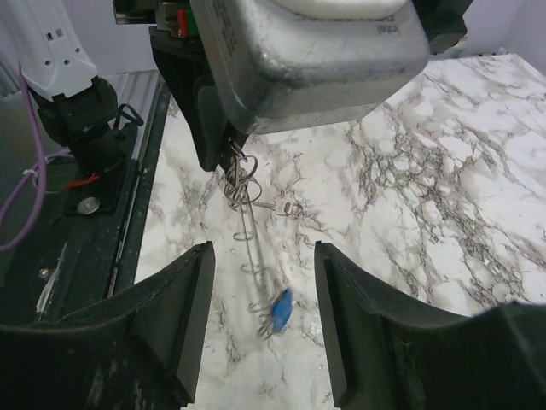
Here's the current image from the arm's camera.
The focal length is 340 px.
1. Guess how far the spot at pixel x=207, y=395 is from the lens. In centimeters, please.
I'd say 30.0 centimeters.
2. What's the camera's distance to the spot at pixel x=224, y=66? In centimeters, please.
Approximately 6.7 centimeters.
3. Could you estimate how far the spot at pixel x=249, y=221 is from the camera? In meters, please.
0.427 meters.
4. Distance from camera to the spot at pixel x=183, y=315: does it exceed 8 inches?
nope
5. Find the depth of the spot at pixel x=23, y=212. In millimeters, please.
452 millimeters or so.
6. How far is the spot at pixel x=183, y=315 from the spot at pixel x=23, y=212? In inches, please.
Best guess: 18.6 inches.
